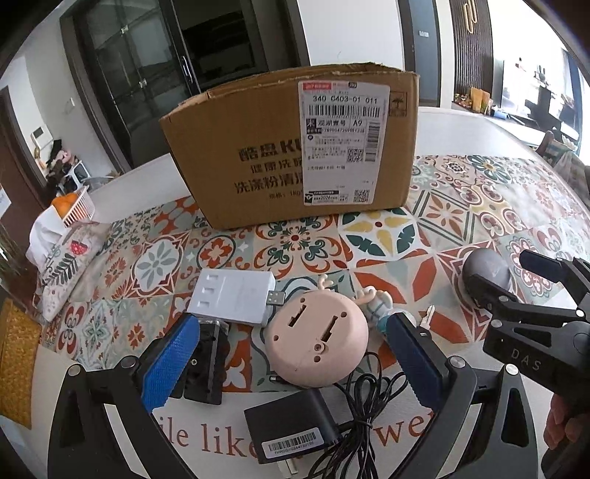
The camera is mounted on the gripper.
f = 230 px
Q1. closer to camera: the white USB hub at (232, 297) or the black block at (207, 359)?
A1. the black block

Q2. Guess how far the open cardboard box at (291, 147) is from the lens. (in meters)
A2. roughly 0.18 m

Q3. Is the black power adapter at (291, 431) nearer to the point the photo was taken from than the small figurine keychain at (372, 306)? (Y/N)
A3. Y

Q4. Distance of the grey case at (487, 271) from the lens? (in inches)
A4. roughly 6 in

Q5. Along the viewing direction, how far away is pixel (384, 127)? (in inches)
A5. roughly 6 in

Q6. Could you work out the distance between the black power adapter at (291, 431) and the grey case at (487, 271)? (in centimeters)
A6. roughly 19 cm

